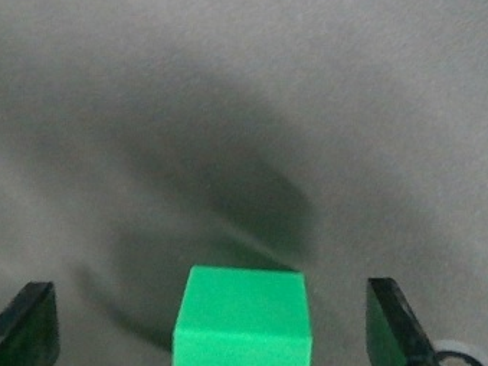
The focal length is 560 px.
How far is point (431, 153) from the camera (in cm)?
15.8
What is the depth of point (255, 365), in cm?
13.5
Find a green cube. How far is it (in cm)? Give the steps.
Location: (242, 333)
Edge pixels: (172, 355), (309, 362)
Apparent size = sqrt((309 - 172)**2 + (362 - 355)**2) = 137 px
Real size ~ 3.3 cm
Depth = focal length * real size / apparent size = 560 * 3.3 / 137 = 13.5 cm
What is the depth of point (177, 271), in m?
0.168
